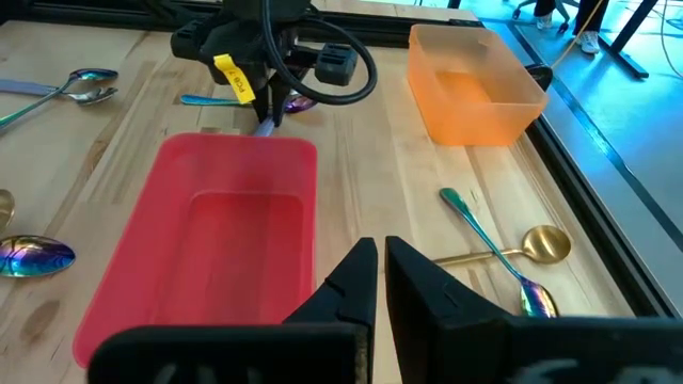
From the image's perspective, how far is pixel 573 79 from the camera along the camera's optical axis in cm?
240.7

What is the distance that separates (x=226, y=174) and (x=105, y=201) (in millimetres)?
114

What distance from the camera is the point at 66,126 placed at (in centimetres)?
37.3

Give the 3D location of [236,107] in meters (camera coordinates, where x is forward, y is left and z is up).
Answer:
(0.426, 0.138, 0.106)

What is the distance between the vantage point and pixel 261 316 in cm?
26.4

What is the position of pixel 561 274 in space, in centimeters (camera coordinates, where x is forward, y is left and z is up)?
(31.9, -19.8, -7.6)

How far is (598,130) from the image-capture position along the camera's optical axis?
203.5 centimetres

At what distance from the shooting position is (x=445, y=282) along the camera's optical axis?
2.89 inches

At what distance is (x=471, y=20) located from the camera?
64.3 centimetres

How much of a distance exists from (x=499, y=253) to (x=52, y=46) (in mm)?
617

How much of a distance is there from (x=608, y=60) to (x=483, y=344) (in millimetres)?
3450

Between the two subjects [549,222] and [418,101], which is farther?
[418,101]

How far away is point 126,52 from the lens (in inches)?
18.80

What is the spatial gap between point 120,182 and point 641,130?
8.772 ft

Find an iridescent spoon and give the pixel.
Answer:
(294, 104)

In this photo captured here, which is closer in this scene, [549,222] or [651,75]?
[549,222]

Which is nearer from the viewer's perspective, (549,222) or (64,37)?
(549,222)

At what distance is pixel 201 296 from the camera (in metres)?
0.27
